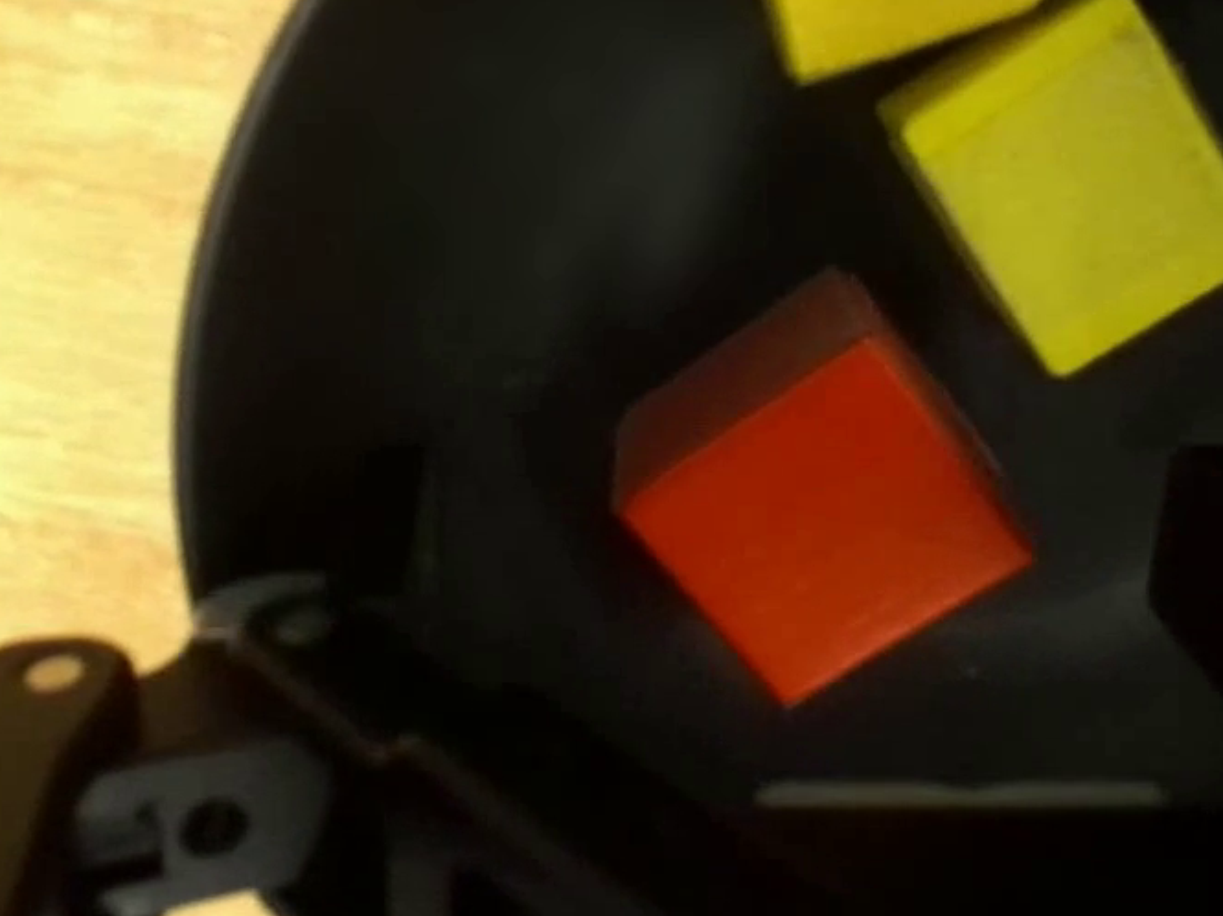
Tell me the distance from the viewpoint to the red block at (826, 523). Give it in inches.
5.9 in
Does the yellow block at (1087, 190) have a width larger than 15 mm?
yes
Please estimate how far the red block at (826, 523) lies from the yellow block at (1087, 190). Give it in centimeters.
4.6 cm
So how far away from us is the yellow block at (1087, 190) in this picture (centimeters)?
14.6 cm
